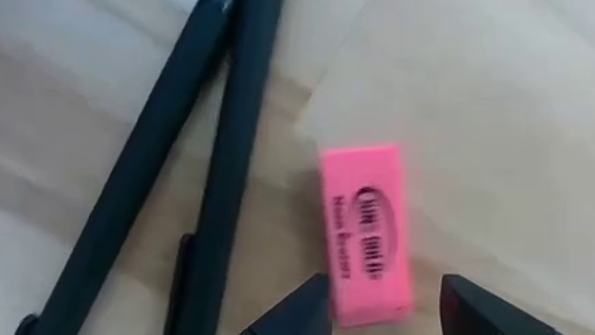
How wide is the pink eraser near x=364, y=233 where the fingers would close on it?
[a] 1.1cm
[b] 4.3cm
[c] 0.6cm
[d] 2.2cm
d
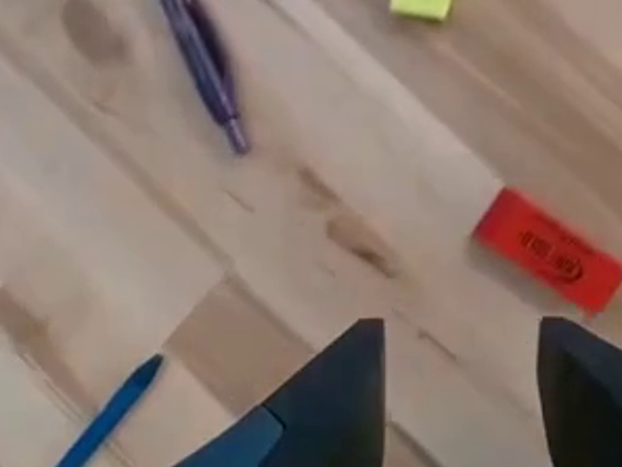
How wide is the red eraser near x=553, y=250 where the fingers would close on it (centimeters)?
2.1cm
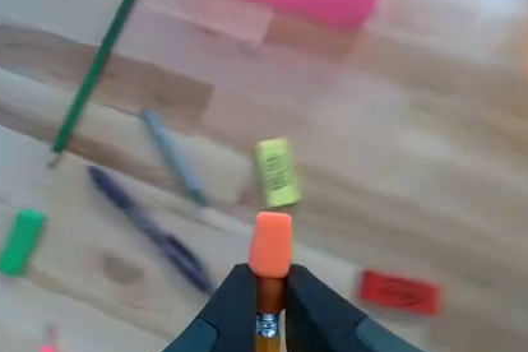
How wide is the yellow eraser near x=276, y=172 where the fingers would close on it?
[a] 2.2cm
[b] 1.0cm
a
